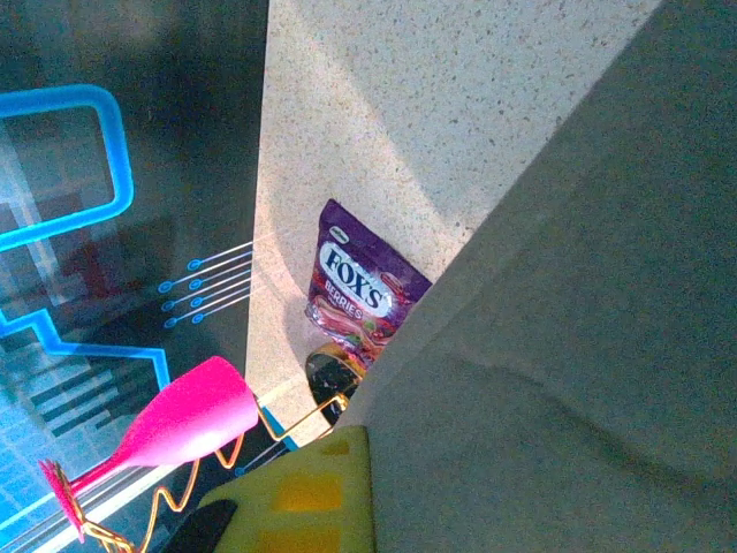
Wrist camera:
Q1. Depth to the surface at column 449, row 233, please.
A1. 36.5 centimeters.

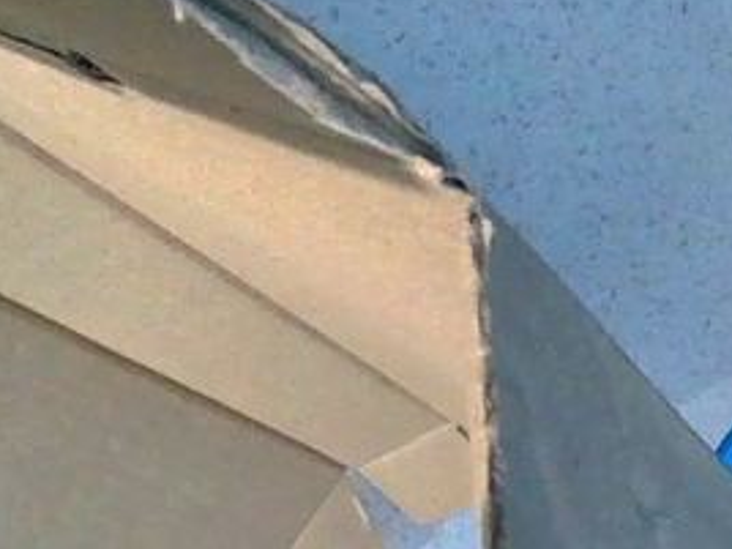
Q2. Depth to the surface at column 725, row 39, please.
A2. 45.4 centimeters.

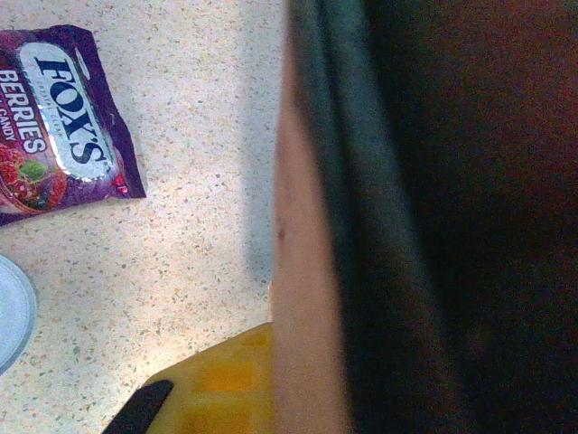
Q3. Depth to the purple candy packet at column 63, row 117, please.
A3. 22.6 centimeters.

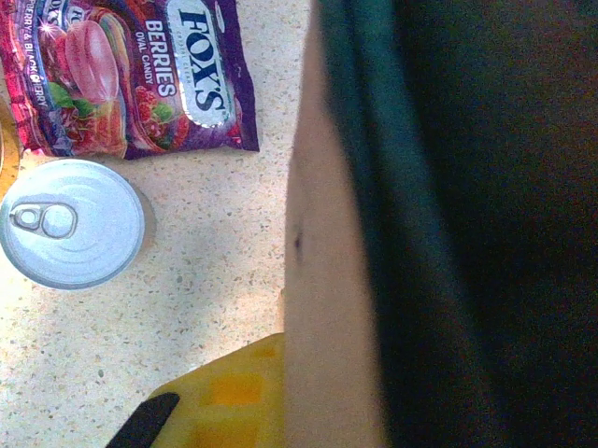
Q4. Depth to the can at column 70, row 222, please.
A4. 20.6 centimeters.

